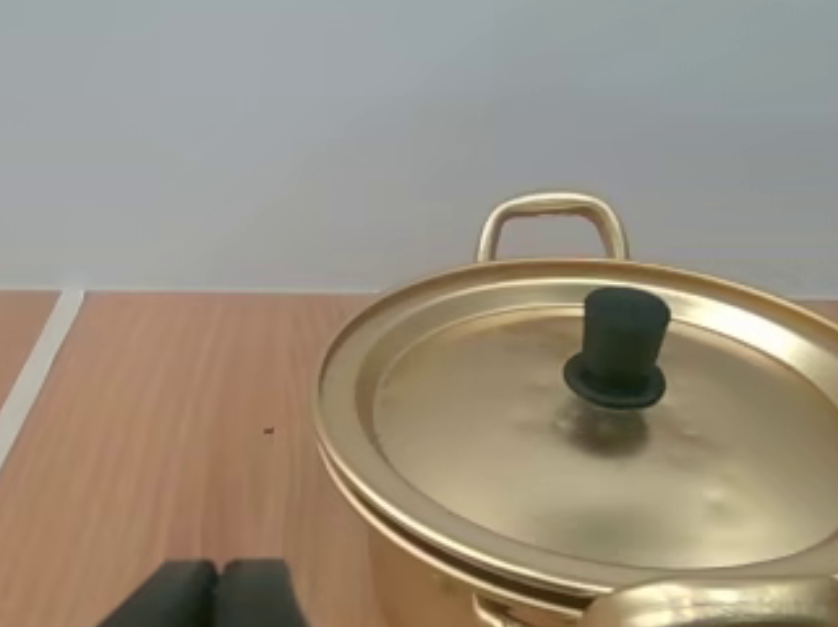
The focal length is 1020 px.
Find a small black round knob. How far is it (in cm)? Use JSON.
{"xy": [614, 374], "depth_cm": 27.7}
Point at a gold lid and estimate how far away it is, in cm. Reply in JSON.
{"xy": [792, 453], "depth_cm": 26.7}
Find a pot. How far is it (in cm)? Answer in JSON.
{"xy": [630, 479], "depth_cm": 25.5}
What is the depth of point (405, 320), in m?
0.330
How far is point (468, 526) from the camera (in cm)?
24.4
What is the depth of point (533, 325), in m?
0.331
